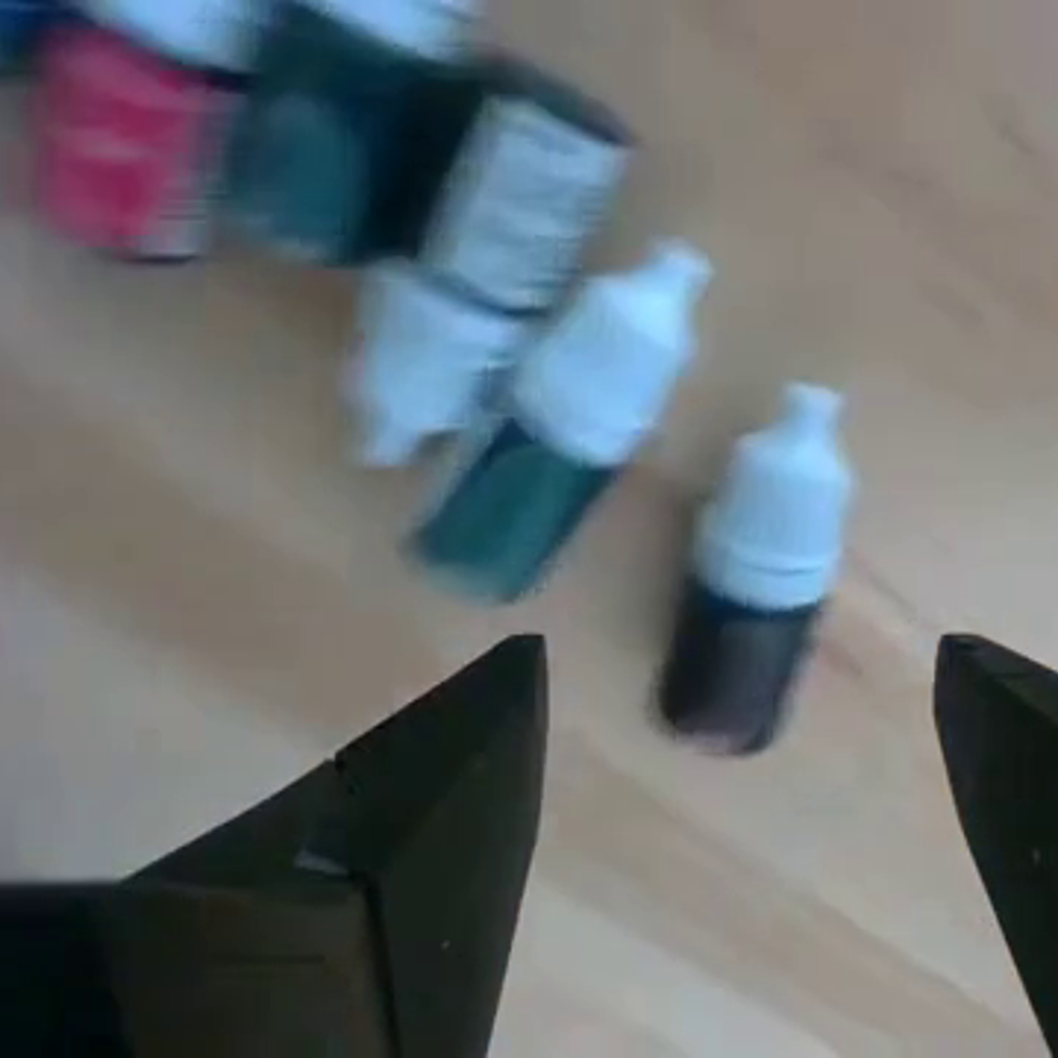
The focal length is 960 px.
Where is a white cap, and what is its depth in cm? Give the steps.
Pixel: (601, 368)
Opposite edges: (547, 444), (699, 249)
Size in the image = sqrt((699 - 547)^2 + (444 - 249)^2) = 247 px
True size ≈ 2.8 cm
Distance = focal length * true size / size in the image = 960 * 2.8 / 247 = 10.9 cm
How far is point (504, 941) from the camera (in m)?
0.089
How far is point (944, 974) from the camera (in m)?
0.166
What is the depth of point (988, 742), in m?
0.099
